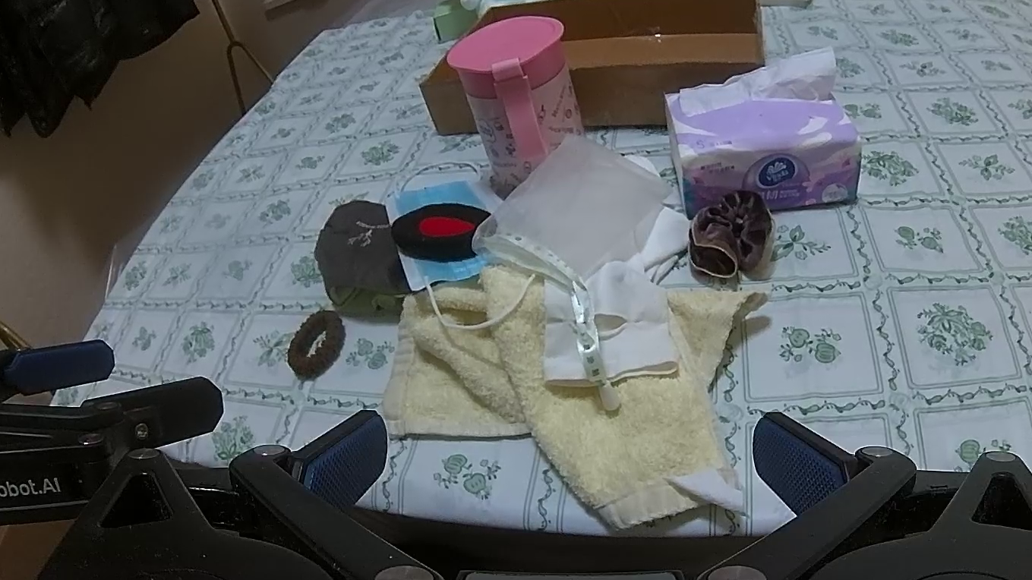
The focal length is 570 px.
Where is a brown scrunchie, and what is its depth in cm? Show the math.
Pixel: (729, 233)
Opposite edges: (689, 237), (773, 237)
Span in pixels = 773 − 689 = 84 px
Actual span ≈ 5.6 cm
Depth = focal length × actual span / span in pixels = 570 × 5.6 / 84 = 38.0 cm
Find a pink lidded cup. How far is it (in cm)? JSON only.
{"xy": [519, 97], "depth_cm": 39.4}
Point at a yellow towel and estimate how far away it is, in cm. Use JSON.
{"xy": [635, 446], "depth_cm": 28.7}
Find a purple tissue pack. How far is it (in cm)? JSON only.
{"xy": [766, 141], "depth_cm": 36.6}
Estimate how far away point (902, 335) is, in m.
0.31
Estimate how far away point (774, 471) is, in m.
0.13
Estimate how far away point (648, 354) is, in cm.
31.6
